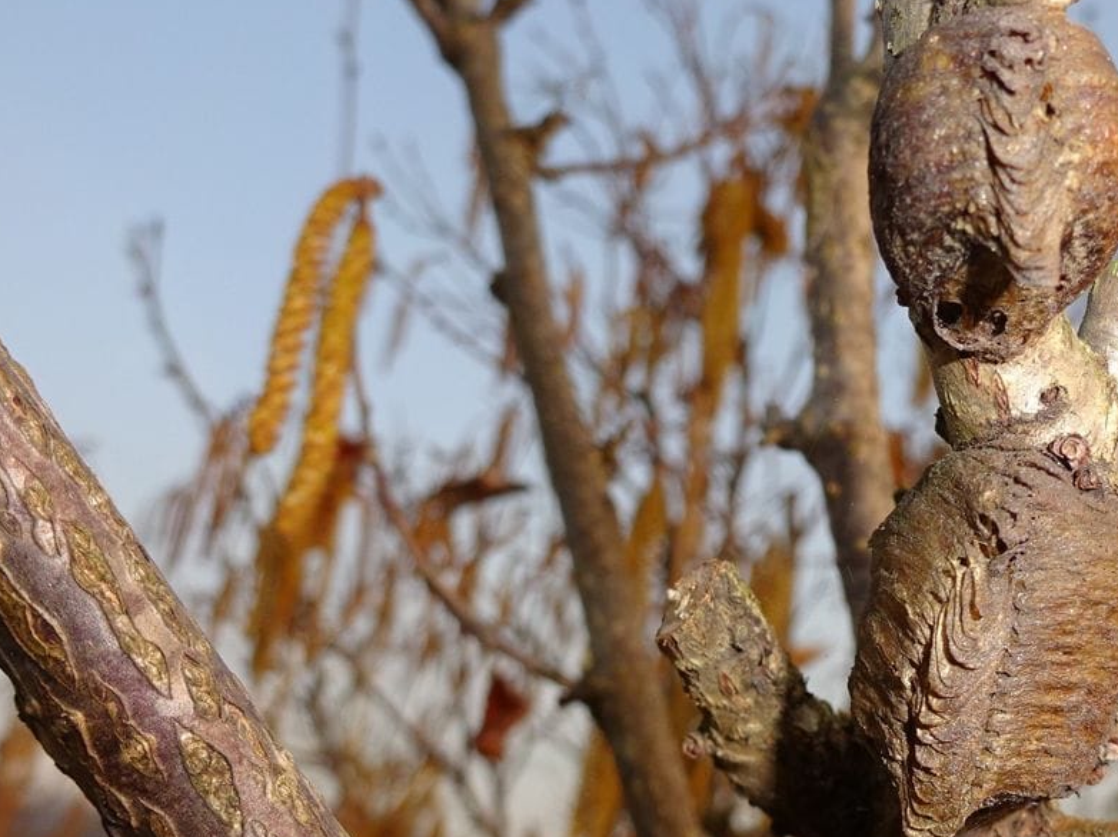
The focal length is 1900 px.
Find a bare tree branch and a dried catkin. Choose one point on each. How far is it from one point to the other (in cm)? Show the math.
Bare tree branch: pixel (841, 290), depth: about 23.5 cm
Dried catkin: pixel (328, 382), depth: about 24.2 cm
Difference across the image: about 6.6 cm
Depth difference = 24.2 - 23.5 = 0.7 cm
Distance = sqrt(difference across the image^2 + depth difference^2) = sqrt(6.6^2 + 0.7^2) = 6.6 cm
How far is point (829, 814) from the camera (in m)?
0.18
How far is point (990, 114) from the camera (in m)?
0.14
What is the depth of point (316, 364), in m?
0.24
